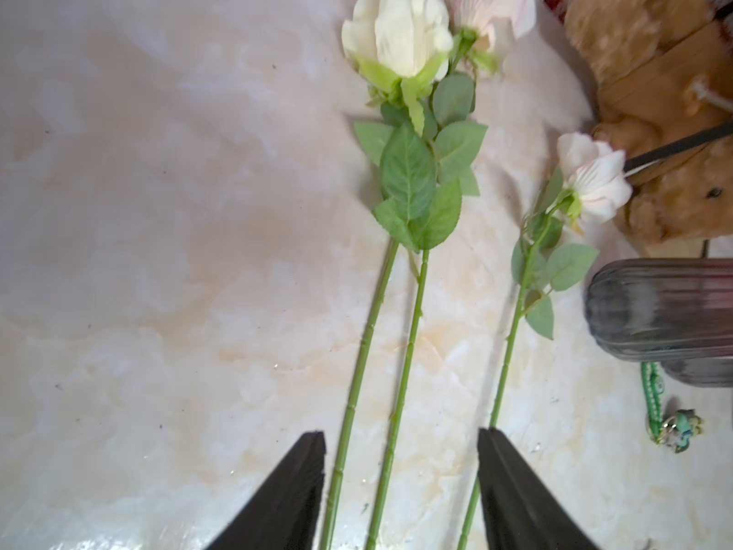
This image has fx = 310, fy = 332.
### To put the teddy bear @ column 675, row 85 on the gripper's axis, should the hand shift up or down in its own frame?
Go up.

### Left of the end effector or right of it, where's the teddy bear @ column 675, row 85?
From what I can see, right.

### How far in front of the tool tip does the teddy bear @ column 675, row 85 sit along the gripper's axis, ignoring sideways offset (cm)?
I'd say 30.2 cm.

